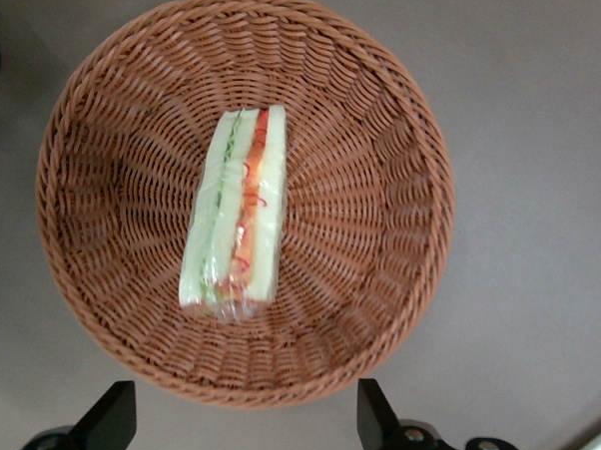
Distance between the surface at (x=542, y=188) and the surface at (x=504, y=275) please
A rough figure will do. Approx. 8cm.
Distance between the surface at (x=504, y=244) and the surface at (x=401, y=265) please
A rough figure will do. Approx. 10cm.
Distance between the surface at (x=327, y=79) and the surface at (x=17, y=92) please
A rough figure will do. Approx. 25cm.
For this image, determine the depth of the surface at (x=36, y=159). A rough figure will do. Approx. 33cm.
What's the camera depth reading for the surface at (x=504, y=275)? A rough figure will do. Approx. 32cm.
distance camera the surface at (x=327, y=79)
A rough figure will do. Approx. 28cm.
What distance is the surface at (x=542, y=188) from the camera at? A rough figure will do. Approx. 31cm.
